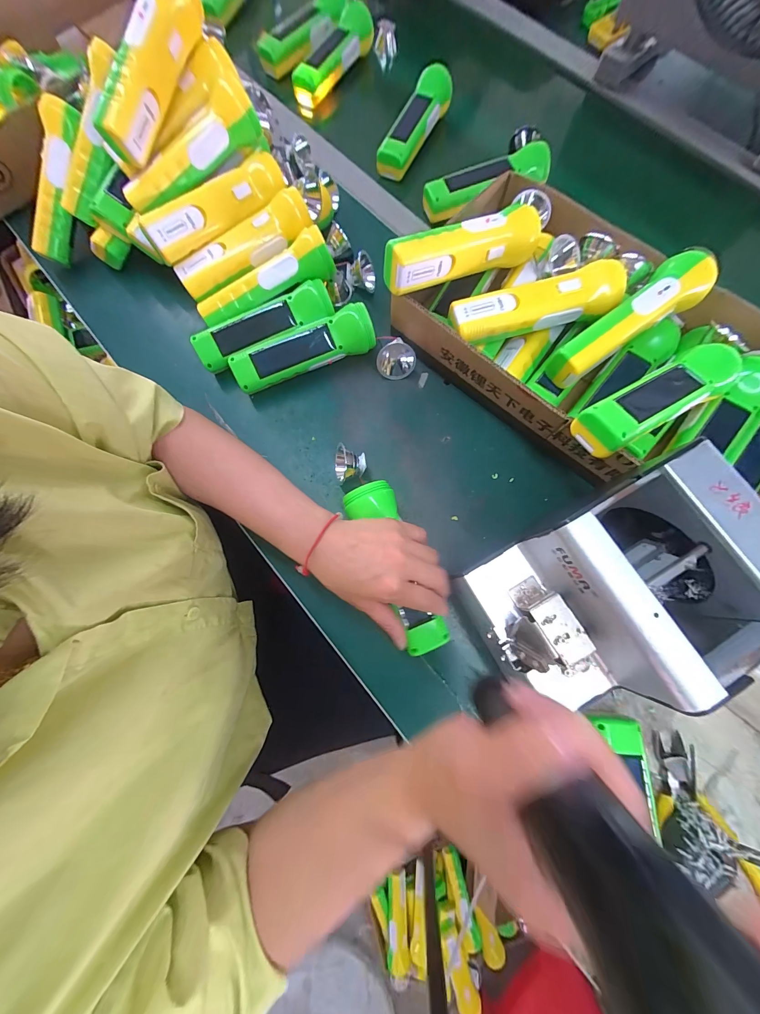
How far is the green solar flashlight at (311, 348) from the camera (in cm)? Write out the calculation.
Opposite edges: (235, 381), (372, 322)
Real span: about 17.3 cm
Span in pixels = sqrt((372 - 235)^2 + (381 - 322)^2) = 149 px
Focal length: about 330 px
Distance from the camera = focal length * real span / span in pixels = 330 * 17.3 / 149 = 38.3 cm
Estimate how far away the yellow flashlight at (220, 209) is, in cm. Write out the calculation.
Opposite edges: (149, 244), (281, 171)
Real span: about 16.9 cm
Span in pixels = sqrt((281 - 149)^2 + (244 - 171)^2) = 151 px
Distance from the camera = focal length * real span / span in pixels = 330 * 16.9 / 151 = 36.9 cm
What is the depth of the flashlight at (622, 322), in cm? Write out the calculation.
Opposite edges: (550, 380), (714, 258)
Real span: about 20.3 cm
Span in pixels = sqrt((714 - 550)^2 + (380 - 258)^2) = 204 px
Distance from the camera = focal length * real span / span in pixels = 330 * 20.3 / 204 = 32.8 cm
